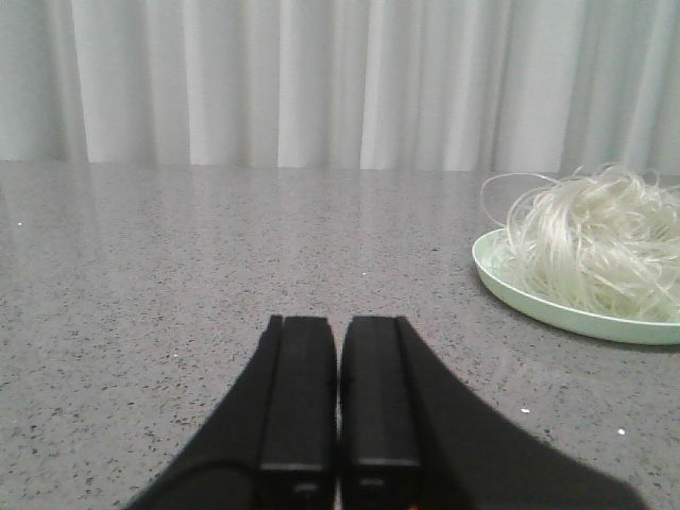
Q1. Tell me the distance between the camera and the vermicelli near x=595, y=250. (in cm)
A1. 34.1

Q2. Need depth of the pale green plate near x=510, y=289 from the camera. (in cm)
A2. 34.9

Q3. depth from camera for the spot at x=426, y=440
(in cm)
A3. 7.5

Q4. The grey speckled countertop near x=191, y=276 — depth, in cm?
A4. 40.9

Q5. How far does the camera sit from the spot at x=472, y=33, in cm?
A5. 72.6

